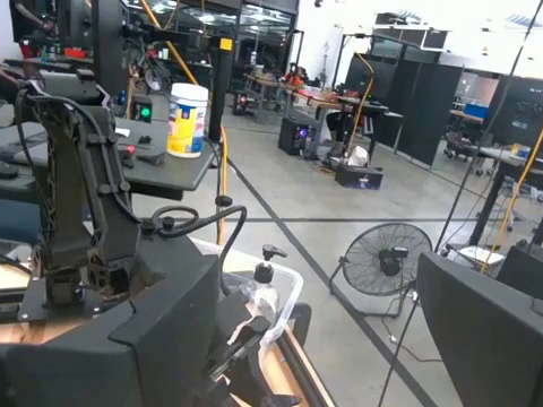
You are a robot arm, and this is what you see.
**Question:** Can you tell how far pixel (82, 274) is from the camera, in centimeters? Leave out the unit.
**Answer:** 66.8

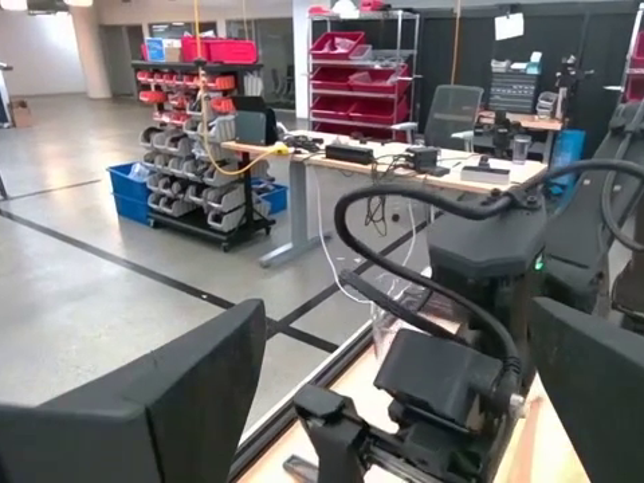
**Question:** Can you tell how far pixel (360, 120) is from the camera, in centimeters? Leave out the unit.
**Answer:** 493.9

